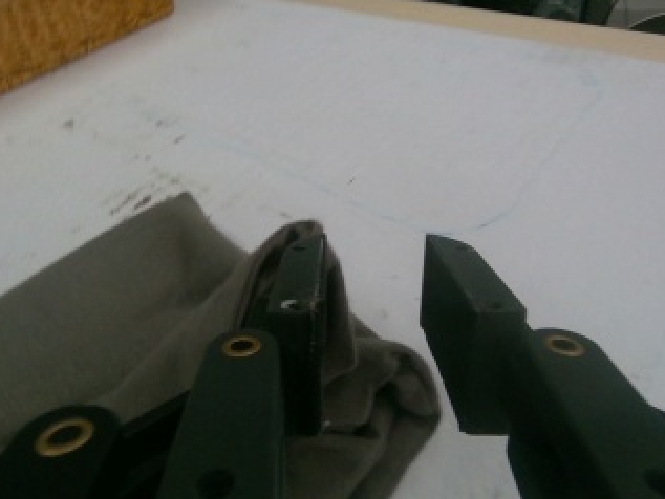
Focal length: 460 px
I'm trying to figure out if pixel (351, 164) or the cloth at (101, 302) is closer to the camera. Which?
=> The cloth at (101, 302) is nearer.
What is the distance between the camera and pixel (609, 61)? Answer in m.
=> Roughly 0.282 m from the viewpoint.
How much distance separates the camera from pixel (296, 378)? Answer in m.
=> It's roughly 0.076 m from the lens.
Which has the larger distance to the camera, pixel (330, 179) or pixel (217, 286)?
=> Pixel (330, 179) is the farther one.
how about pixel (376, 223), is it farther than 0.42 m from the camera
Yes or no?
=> no
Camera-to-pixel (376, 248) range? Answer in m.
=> About 0.201 m from the camera.
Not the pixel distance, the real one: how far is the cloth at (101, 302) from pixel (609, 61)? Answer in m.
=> Approximately 0.319 m.
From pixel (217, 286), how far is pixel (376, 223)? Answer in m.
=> I'd say 0.077 m.
